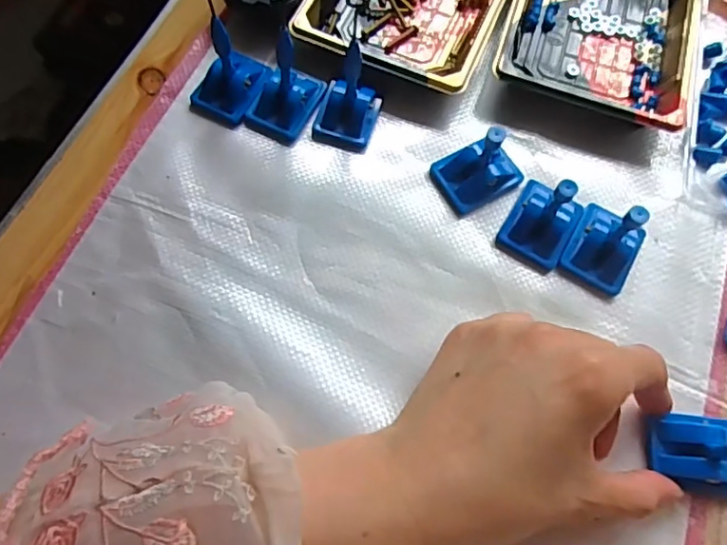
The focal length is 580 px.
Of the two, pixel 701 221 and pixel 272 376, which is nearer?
pixel 272 376

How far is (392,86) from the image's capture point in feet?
1.139

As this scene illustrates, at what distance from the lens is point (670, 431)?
28.5cm

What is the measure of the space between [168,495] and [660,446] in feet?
0.727

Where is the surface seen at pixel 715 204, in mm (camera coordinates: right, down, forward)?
(198, -39, 335)

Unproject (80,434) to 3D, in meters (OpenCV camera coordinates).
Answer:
(-0.113, 0.064, 0.234)

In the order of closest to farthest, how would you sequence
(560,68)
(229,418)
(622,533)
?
1. (229,418)
2. (622,533)
3. (560,68)

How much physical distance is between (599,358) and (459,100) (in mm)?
183

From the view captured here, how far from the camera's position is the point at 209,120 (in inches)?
13.20

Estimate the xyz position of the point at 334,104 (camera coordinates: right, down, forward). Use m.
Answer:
(-0.017, -0.097, 0.328)

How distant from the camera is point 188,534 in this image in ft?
0.640

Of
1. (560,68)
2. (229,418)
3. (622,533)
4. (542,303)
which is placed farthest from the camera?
(560,68)

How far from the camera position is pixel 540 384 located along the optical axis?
232 mm

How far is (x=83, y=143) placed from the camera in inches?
12.76

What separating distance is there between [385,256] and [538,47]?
0.581 ft

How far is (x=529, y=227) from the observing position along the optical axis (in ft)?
1.023

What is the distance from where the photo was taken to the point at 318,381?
0.938 feet

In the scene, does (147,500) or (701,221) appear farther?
(701,221)

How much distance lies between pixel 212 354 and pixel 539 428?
153mm

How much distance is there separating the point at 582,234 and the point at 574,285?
0.090ft

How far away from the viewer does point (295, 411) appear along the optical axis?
28.0 cm

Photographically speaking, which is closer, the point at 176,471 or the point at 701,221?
the point at 176,471

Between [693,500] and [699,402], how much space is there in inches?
1.80
